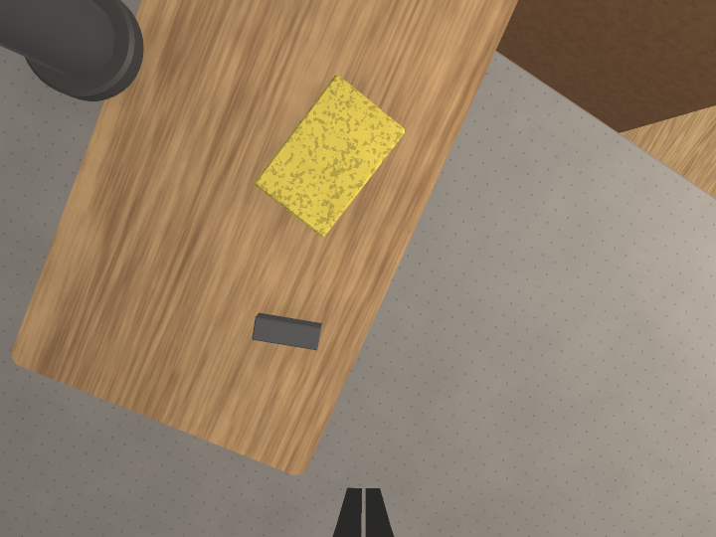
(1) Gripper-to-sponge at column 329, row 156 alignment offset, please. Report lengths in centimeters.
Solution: 2.8 left, 11.8 up
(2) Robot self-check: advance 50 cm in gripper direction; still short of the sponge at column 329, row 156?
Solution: no
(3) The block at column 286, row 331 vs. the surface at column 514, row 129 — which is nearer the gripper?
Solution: block at column 286, row 331
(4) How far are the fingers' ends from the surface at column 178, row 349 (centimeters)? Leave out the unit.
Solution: 34.9
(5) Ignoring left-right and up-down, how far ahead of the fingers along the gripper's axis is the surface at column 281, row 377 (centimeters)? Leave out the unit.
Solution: 30.6
